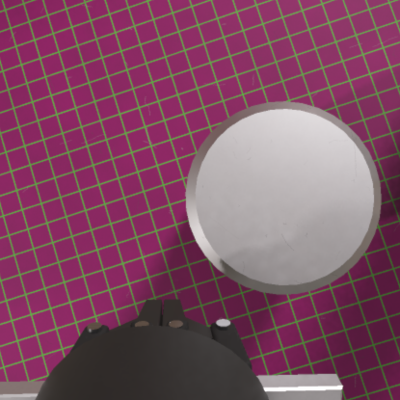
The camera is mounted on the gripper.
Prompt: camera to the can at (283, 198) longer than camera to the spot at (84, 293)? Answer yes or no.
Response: No.

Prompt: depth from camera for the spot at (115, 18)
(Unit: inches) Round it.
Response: Approximately 11 inches.

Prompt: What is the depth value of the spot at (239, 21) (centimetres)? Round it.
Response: Looks like 29 centimetres.

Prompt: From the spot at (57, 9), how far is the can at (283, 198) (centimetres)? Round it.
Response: About 21 centimetres apart.

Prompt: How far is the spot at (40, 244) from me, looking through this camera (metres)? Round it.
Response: Roughly 0.28 metres.

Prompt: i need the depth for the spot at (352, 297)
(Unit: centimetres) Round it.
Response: About 27 centimetres from the camera.

